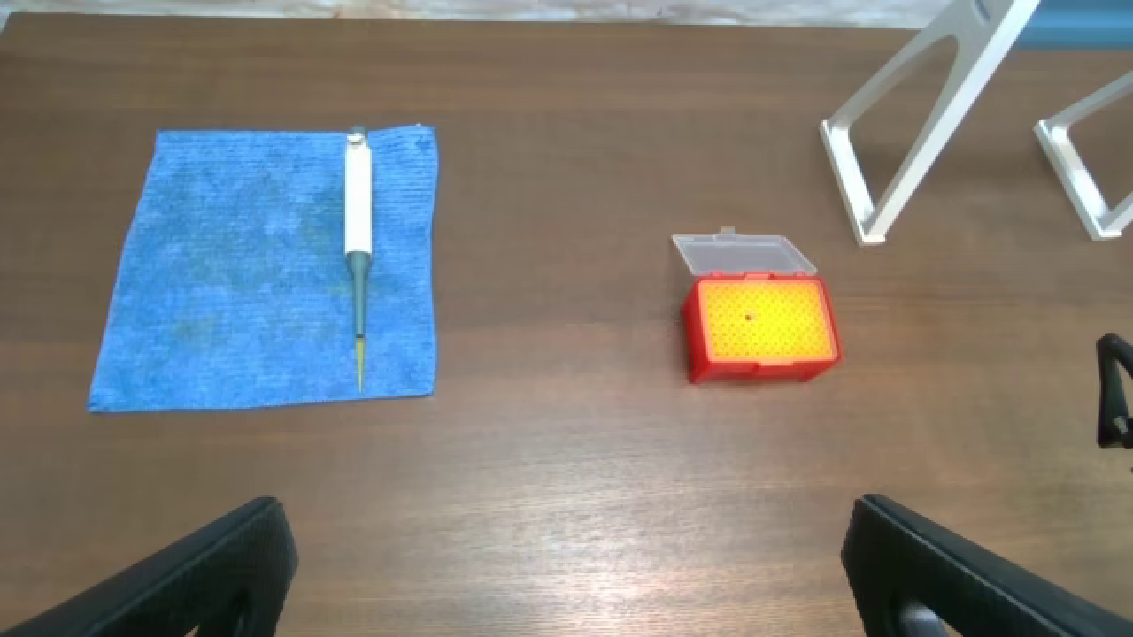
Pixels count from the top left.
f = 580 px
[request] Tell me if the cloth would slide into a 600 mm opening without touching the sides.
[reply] yep
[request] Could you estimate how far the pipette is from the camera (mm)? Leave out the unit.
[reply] 562
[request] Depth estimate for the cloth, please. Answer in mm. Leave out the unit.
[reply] 551
